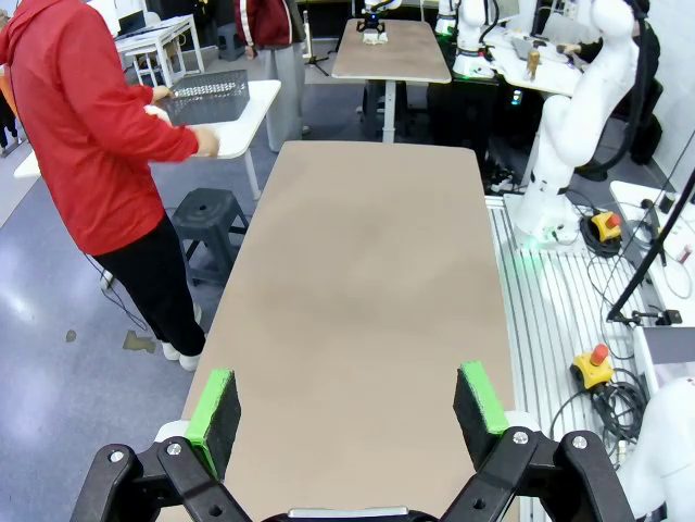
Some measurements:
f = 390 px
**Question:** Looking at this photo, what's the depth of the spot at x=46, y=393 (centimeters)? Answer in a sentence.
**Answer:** Seen from the camera, the spot at x=46, y=393 lies at a depth of 152.6 centimeters.

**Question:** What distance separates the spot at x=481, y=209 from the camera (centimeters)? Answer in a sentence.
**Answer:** The spot at x=481, y=209 appears at a camera distance of 96.7 centimeters.

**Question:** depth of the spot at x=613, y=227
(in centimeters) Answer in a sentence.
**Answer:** The depth of the spot at x=613, y=227 is 100.9 centimeters.

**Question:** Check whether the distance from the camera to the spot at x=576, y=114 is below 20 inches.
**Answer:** No.

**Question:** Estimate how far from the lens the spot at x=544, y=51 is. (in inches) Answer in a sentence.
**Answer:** The distance from the camera to the spot at x=544, y=51 is 87.1 inches.

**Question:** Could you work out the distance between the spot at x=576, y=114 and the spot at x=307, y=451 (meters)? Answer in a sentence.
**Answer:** From the spot at x=576, y=114 to the spot at x=307, y=451 it is 0.893 meters.

